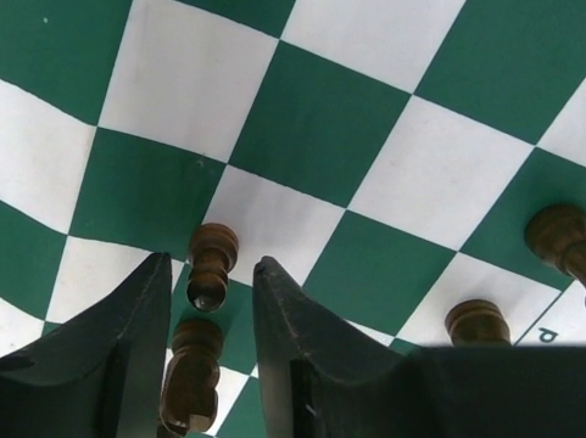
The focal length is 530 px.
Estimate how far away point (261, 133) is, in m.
0.143
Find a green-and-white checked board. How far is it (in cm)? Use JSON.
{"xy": [90, 76], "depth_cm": 13.7}
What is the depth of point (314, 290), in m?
0.167
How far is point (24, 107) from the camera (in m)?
0.143
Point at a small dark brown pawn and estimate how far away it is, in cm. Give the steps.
Position in the image: (212, 242)
Endpoints: (191, 266), (232, 268)
Apparent size = √((232 - 191)² + (268 - 266)²) = 41 px
Real size ≈ 1.2 cm
Distance from the camera = focal length × real size / apparent size = 530 × 1.2 / 41 = 15.5 cm
